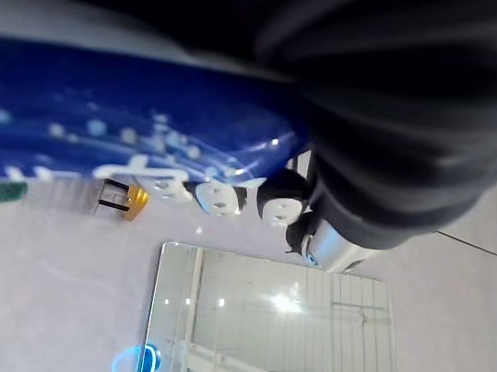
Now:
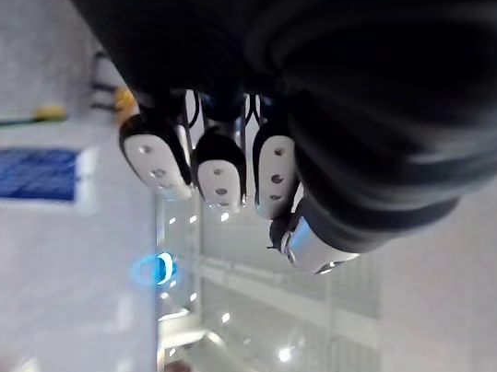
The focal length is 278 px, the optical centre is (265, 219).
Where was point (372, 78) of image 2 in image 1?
on the gripper
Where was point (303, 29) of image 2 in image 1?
on the gripper
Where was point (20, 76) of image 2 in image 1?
hidden
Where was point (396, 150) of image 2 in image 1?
on the gripper
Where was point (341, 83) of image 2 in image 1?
on the gripper
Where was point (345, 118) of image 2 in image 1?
on the gripper
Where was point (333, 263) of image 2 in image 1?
on the gripper
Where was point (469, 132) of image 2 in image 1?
on the gripper
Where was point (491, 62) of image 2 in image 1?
on the gripper
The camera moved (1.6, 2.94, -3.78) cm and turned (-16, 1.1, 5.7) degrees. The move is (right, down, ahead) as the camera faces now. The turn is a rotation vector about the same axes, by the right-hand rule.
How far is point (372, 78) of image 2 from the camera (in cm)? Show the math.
Match in image 1: it moves with the camera, so can't triangulate
Depth ≈ 5.3 cm
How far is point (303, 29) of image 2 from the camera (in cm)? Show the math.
Match in image 1: it moves with the camera, so can't triangulate
Depth ≈ 5.3 cm
